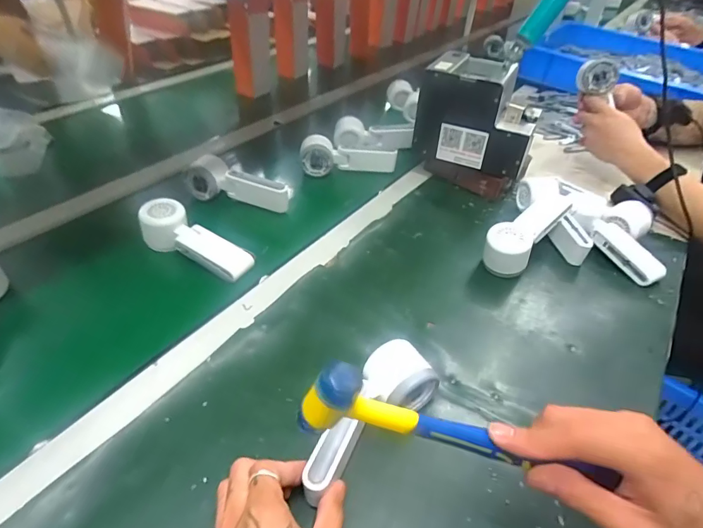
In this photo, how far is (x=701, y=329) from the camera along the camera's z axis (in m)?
0.809

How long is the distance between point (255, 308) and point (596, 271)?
0.453m

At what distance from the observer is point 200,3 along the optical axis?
3.945 feet

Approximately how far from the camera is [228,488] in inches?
12.52

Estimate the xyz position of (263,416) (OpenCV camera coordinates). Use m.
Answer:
(-0.082, 0.142, 0.413)

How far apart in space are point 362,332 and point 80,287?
0.371 m

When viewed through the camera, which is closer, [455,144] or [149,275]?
[149,275]

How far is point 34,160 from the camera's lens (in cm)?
70.0

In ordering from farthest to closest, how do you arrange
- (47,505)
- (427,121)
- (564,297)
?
1. (427,121)
2. (564,297)
3. (47,505)

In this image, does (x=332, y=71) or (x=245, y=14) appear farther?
(x=332, y=71)

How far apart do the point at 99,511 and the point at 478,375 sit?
0.357 meters

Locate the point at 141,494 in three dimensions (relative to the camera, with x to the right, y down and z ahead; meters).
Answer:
(-0.168, 0.183, 0.352)

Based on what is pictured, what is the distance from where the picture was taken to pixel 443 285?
1.905 feet

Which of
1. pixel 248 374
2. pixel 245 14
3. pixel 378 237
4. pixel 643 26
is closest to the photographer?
pixel 248 374

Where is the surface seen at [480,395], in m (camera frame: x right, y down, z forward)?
(0.130, 0.133, 0.447)

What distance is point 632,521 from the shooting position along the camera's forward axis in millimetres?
264

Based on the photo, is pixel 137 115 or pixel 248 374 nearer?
pixel 248 374

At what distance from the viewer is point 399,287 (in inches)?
22.04

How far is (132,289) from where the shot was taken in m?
0.595

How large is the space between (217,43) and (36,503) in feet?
3.651

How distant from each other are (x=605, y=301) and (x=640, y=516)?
350mm

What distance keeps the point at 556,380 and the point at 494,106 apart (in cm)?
38.8

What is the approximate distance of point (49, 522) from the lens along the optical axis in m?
0.327
